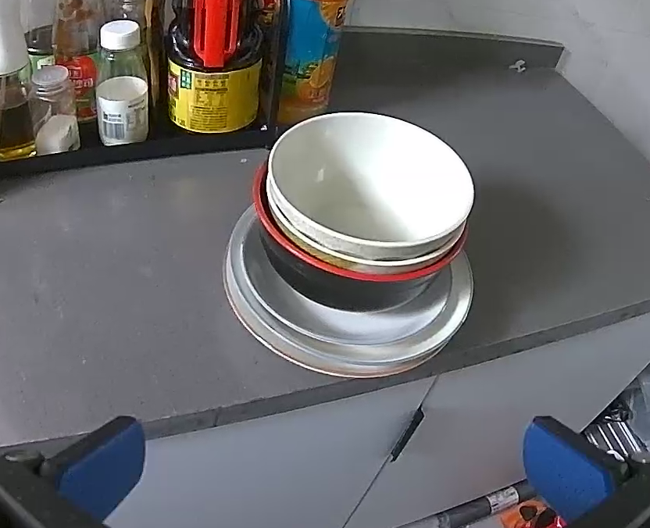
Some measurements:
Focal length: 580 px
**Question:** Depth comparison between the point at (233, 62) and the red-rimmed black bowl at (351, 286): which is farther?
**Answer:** the point at (233, 62)

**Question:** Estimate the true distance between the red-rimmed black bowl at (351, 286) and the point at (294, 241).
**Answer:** 5.2 centimeters

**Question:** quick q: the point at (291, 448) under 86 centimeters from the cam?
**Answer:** yes

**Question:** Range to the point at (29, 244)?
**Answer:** 51.2 centimeters

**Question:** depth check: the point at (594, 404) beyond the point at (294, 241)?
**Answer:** yes

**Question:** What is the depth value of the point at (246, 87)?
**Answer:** 60.2 centimeters

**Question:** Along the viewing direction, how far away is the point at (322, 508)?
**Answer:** 76.7 centimeters

